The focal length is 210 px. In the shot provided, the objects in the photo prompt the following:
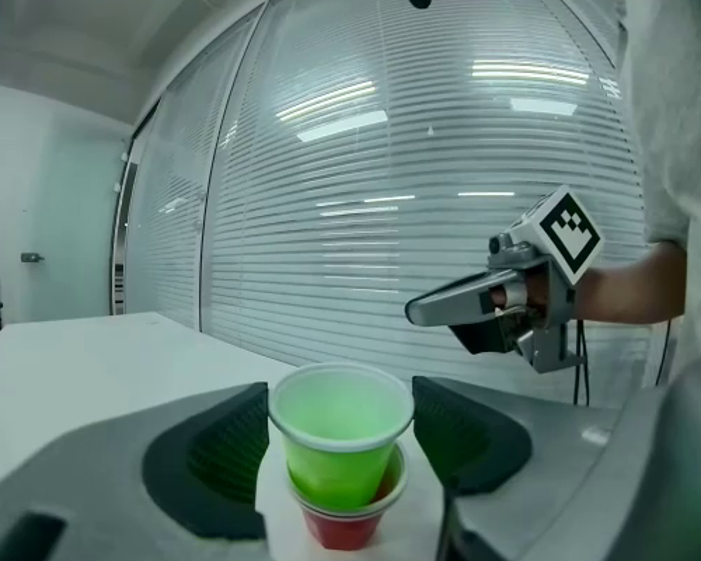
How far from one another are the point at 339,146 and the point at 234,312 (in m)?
0.486

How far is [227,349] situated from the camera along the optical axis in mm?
458

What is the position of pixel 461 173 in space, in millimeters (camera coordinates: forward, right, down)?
(332, 201, -191)

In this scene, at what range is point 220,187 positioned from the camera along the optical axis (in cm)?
55.3

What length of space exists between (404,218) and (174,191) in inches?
35.94

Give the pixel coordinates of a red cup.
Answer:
(341, 528)

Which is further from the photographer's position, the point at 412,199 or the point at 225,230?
the point at 225,230

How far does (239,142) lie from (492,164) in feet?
2.217

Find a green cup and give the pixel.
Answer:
[341, 429]

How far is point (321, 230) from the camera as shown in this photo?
431 millimetres

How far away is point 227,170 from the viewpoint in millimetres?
545

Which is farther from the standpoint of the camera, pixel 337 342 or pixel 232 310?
pixel 232 310

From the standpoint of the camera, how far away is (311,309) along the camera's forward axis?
17.01 inches

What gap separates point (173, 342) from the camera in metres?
0.444

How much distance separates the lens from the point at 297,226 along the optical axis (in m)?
0.452

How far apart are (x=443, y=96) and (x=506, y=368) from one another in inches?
20.88

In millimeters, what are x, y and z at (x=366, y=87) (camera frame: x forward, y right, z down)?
(393, 43, -453)

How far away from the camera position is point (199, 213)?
1.871 feet

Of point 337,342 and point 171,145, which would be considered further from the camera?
point 171,145
